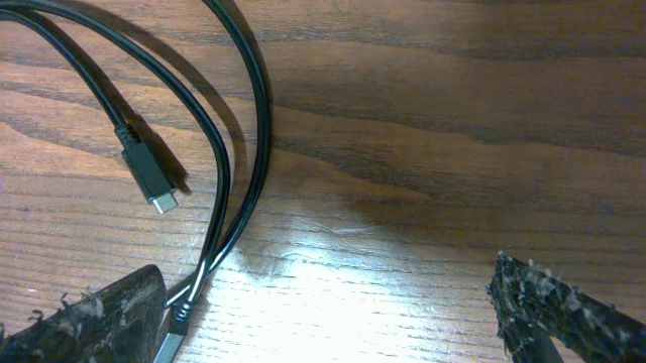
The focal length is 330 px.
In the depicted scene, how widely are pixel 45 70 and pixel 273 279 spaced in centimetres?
12.6

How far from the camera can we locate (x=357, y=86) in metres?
0.111

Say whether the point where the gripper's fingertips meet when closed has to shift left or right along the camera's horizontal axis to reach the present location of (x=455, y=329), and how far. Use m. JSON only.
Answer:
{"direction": "right", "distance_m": 0.048}

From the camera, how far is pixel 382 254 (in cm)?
11.6

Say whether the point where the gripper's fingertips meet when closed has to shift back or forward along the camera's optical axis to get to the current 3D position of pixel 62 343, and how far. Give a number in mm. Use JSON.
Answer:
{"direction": "back", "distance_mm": 35}

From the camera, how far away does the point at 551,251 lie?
0.106 meters

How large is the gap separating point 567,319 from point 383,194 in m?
0.060

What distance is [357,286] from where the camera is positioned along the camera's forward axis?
0.118 m

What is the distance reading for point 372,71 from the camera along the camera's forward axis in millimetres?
110

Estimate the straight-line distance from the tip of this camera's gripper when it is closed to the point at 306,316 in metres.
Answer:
0.033

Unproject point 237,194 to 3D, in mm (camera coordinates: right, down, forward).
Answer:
(-31, 5, 123)

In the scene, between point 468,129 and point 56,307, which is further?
point 56,307

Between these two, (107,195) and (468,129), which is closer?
(468,129)

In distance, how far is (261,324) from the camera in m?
0.126

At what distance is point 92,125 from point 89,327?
0.095 m

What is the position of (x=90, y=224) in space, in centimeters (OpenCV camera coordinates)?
(-9.6, 1.9, 13.6)

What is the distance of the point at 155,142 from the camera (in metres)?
0.127

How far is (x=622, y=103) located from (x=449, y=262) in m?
0.071

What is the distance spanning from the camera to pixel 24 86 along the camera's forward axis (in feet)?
0.442

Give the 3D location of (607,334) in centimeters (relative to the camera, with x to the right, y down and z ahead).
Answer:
(5.3, 2.9, 6.0)

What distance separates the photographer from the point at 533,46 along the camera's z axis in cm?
10.1

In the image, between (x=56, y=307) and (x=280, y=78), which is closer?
(x=280, y=78)

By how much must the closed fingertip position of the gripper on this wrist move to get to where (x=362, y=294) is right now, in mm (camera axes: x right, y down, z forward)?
(16, 7, 23)

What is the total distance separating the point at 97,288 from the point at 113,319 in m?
0.083

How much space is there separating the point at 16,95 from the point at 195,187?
8.8 cm
